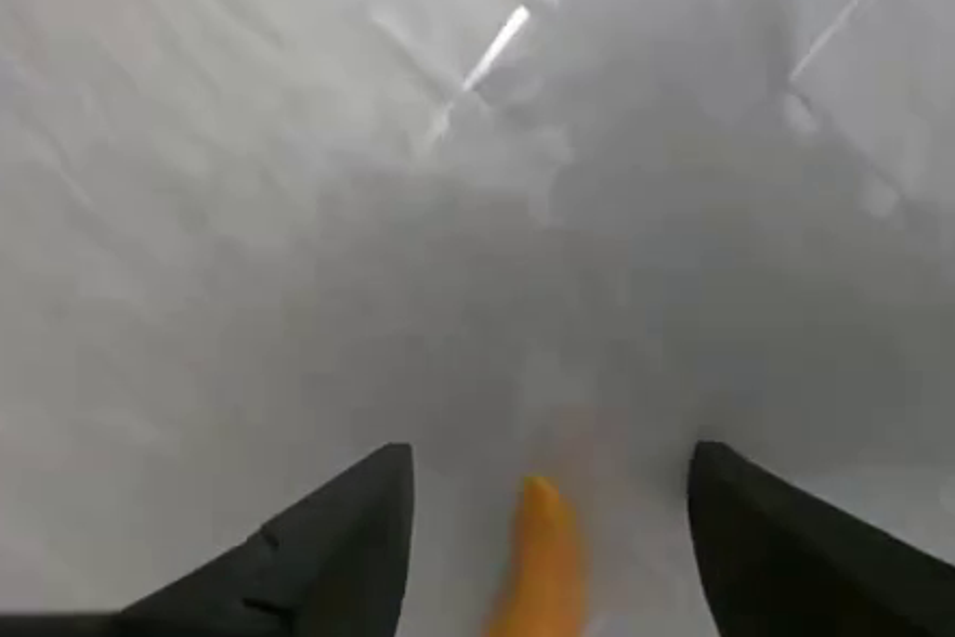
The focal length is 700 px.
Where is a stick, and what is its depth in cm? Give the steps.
Pixel: (533, 603)
Endpoints: (497, 603), (585, 626)
Size in the image = √((585 - 497)² + (626 - 603)²) = 91 px
Real size ≈ 1.5 cm
Distance = focal length × real size / size in the image = 700 × 1.5 / 91 = 11.5 cm
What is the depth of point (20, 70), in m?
0.097
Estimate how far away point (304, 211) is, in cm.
9.6
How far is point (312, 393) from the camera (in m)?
0.107
